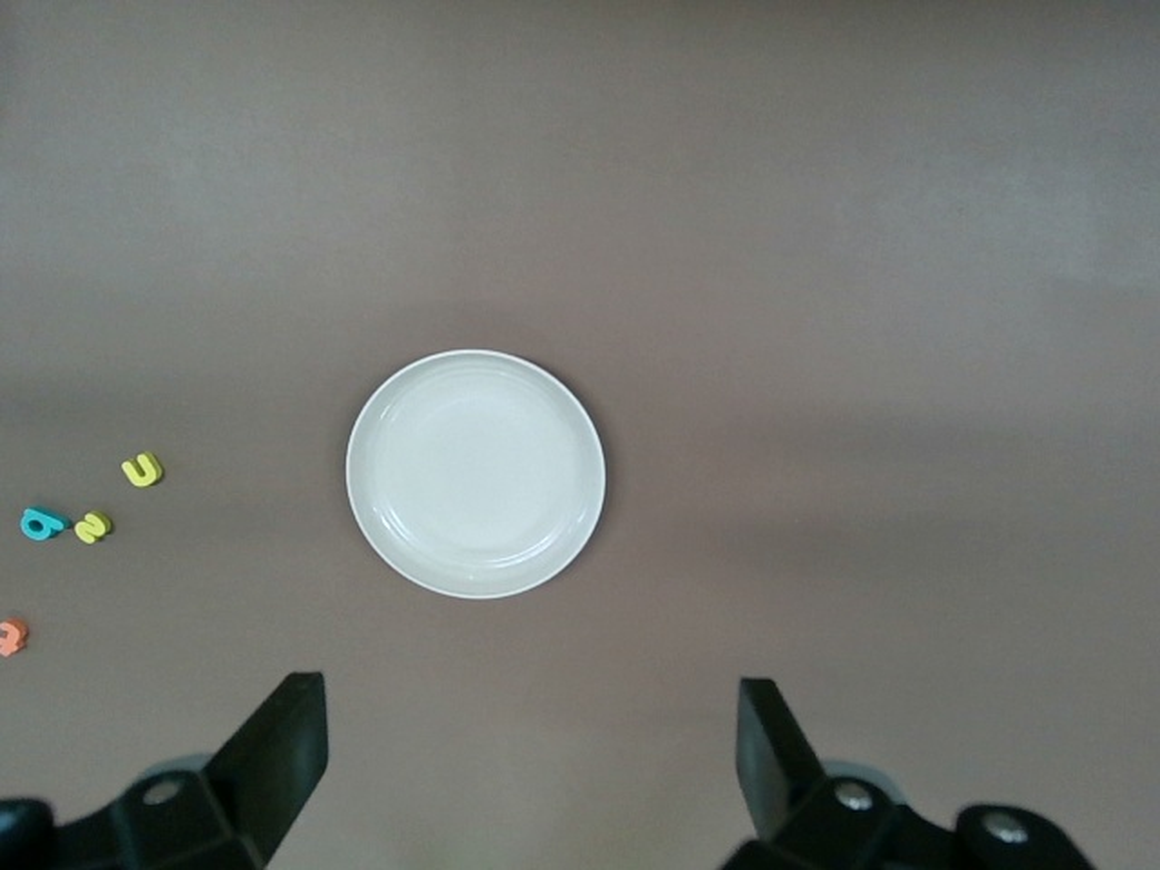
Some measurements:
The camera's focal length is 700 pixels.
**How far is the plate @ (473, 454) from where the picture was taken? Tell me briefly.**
From where the picture was taken, the plate @ (473, 454) is about 55.7 centimeters away.

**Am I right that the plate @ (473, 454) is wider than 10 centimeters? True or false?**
true

